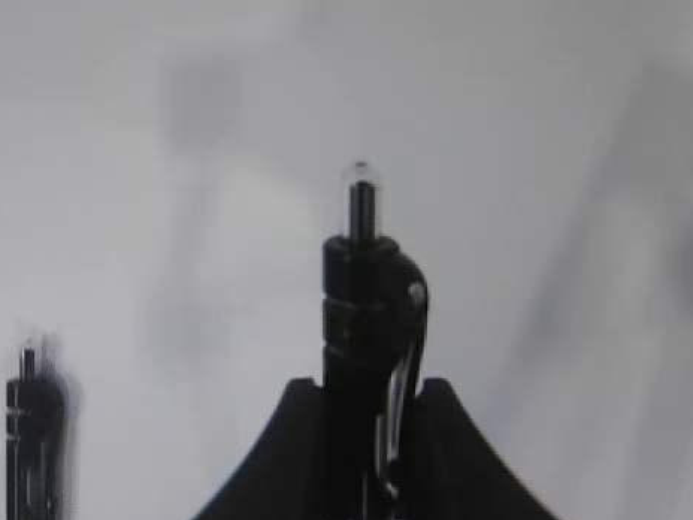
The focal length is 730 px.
Question: How far would I have to move to get from the point at (x=487, y=72) to the point at (x=305, y=348) in a straight line in centimetres? Digits only.
Answer: 9.4

Question: What's the as-the-crow-flies distance from the point at (x=24, y=139) to the point at (x=123, y=499) in centimetres? Digits only.
Answer: 11.4

Question: Estimate the true distance between the point at (x=505, y=487) and the point at (x=30, y=120). I need it in centimetres. Digits only.
Answer: 19.4

